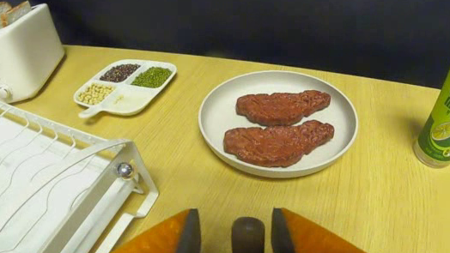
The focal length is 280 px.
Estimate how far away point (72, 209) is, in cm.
16.3
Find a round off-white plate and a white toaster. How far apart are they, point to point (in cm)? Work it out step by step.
Round off-white plate: at (219, 117), depth ≈ 37.0 cm
White toaster: at (16, 51), depth ≈ 37.9 cm
Gap in the image plane ≈ 39.4 cm
Depth gap = 37.9 - 37.0 = 0.9 cm
Distance = √(gap in the image plane² + depth gap²) = √(39.4² + 0.9²) = 39.4 cm
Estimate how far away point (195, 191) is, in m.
0.282
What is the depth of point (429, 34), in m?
0.450
